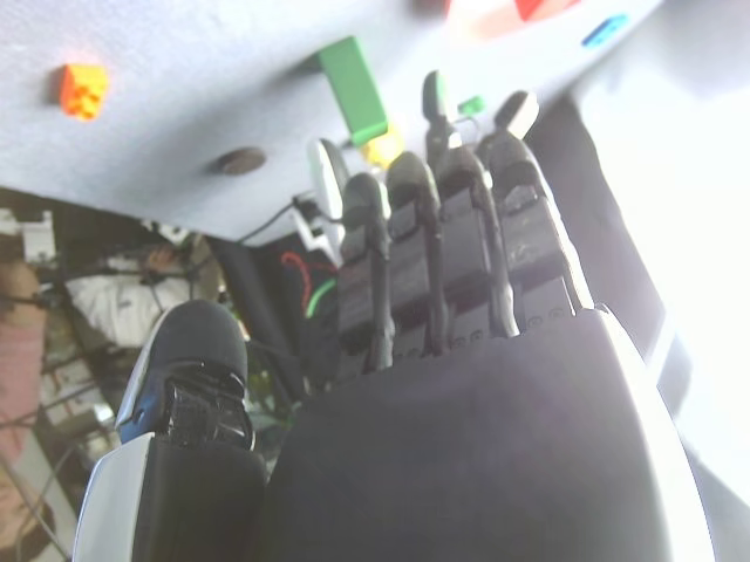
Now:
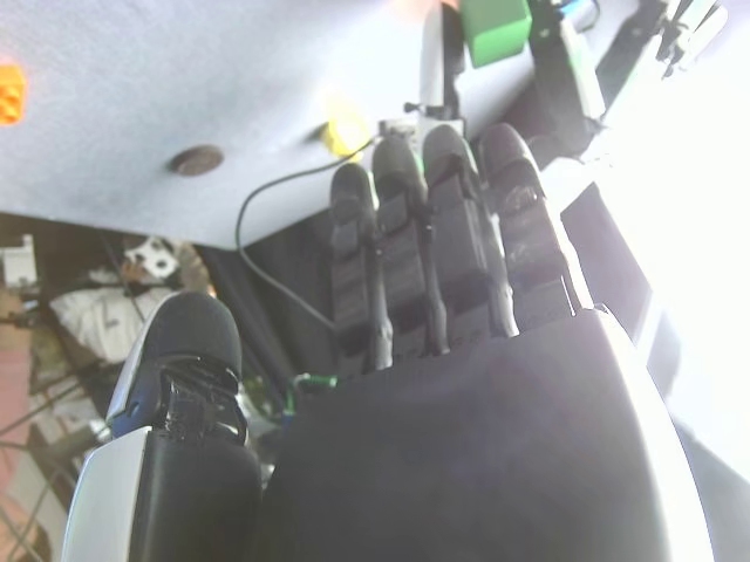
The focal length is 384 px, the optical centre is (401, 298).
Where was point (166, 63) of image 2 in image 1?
[233, 71]
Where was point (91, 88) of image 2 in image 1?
[162, 90]
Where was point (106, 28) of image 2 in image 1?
[186, 37]
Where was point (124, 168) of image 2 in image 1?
[174, 164]
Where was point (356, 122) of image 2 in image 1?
[392, 132]
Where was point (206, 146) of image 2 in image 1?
[252, 148]
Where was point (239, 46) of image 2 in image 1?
[300, 58]
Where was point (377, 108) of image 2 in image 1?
[413, 119]
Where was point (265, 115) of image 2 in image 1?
[310, 122]
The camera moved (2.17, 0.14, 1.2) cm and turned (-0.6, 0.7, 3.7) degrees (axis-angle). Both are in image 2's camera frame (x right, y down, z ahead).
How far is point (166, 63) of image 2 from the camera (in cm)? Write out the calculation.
In image 1: (233, 71)
Lens distortion: small
Corrected for the turn = (233, 71) rotated by (0.6, -0.7, -3.7) degrees = (212, 76)
Disparity in x = 212 − 166 = 46 px
Pixels from centre = 212 − 401 = -189 px
Depth = (focal length × move right − pixels from centre × move ahead) / disparity = (384 × 2.17 − (-189) × 1.2) / 46 = (833.28 − (-226.8)) / 46 = 1060.08 / 46 = 23.0 cm
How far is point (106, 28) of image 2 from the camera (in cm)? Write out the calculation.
In image 1: (186, 37)
Lens distortion: too large to triangulate
Depth ≈ 18.4 cm
